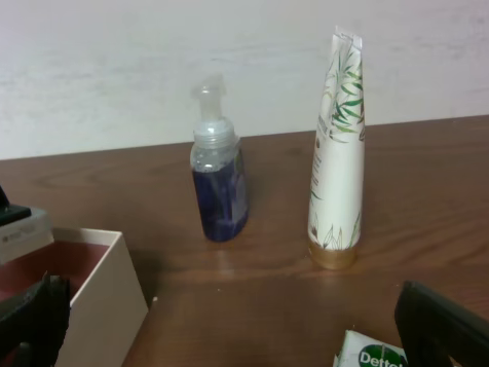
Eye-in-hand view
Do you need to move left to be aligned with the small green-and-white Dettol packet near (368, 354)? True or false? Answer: false
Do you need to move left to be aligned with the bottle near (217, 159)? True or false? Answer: true
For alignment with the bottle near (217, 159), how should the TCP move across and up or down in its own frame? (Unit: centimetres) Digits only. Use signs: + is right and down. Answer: [-1.5, 4.3]
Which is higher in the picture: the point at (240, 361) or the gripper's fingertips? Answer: the gripper's fingertips
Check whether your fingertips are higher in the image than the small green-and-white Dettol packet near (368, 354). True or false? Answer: true
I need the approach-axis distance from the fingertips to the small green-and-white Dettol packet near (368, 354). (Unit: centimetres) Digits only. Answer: 7.9
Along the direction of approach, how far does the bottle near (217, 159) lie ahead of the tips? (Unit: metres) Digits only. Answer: 0.235
